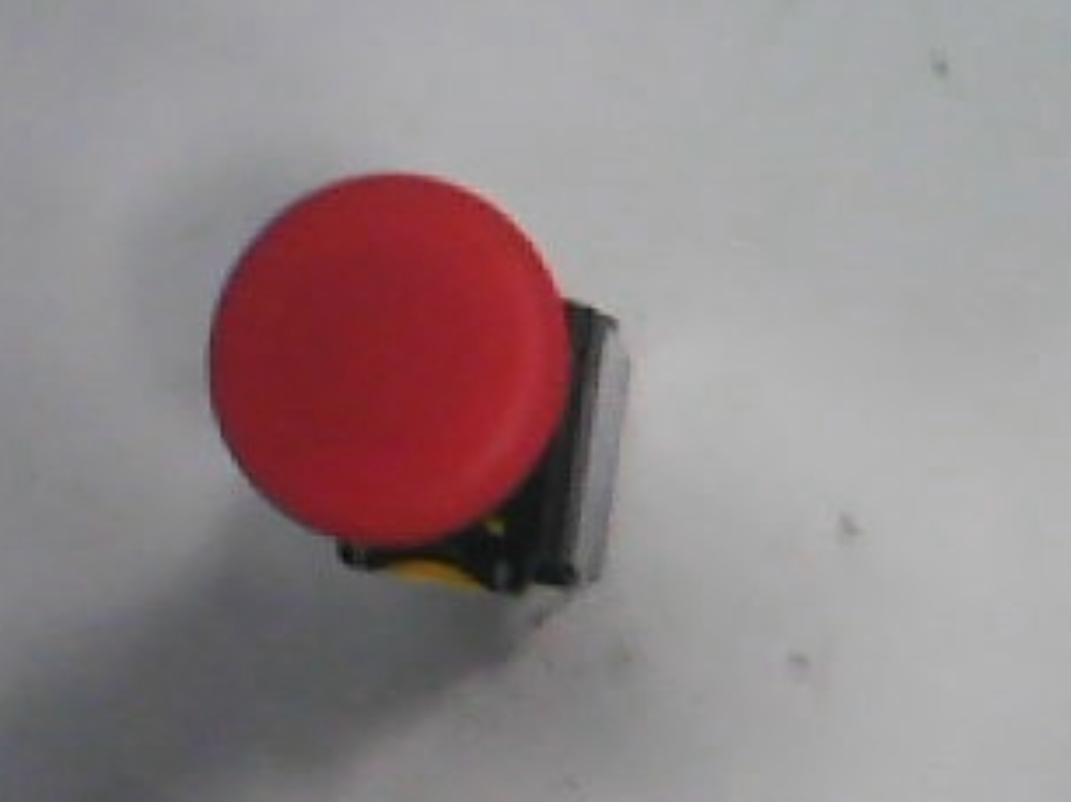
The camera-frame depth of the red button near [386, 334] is 18cm.
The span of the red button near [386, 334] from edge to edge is 4cm.
